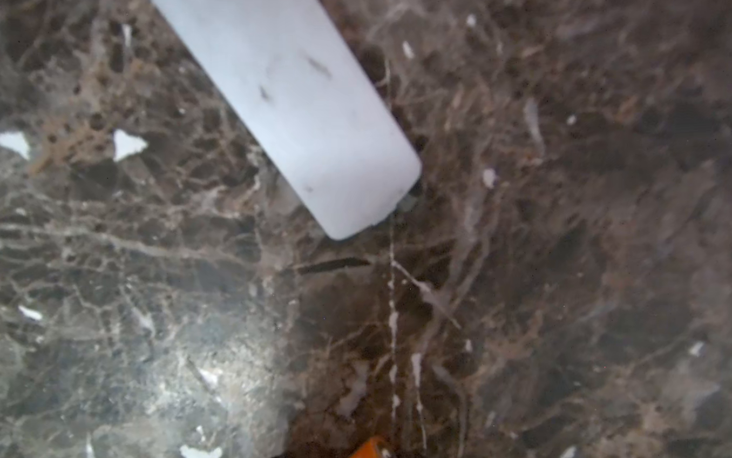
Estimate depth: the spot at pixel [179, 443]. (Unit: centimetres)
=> The camera is 9.3 cm from the spot at pixel [179, 443].
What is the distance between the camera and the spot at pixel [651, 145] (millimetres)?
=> I'd say 83 mm.
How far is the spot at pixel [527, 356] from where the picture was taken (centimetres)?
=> Somewhere near 8.9 cm.
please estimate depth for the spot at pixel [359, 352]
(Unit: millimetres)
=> It's 89 mm away.
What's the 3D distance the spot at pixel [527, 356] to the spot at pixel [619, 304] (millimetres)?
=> I get 23 mm.
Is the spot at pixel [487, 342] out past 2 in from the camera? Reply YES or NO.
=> YES
